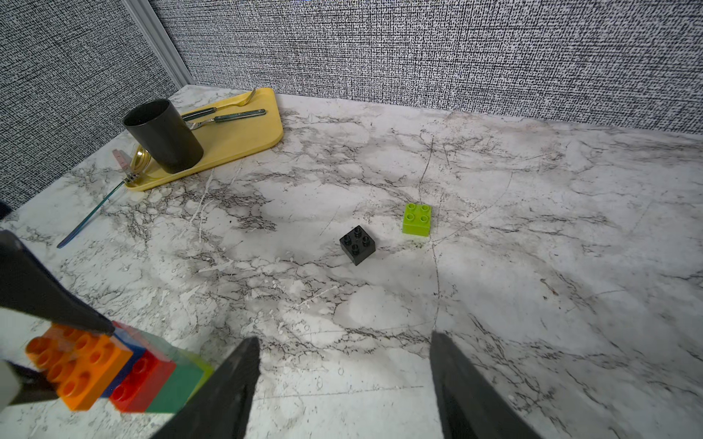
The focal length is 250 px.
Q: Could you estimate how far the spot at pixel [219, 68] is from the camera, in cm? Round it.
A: 67
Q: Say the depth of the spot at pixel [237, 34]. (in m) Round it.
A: 0.58
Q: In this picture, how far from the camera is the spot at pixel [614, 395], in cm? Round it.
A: 20
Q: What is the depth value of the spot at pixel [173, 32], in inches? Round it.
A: 26
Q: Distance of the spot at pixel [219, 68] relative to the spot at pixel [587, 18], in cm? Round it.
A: 76
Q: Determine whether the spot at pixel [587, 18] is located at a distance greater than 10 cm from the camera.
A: yes
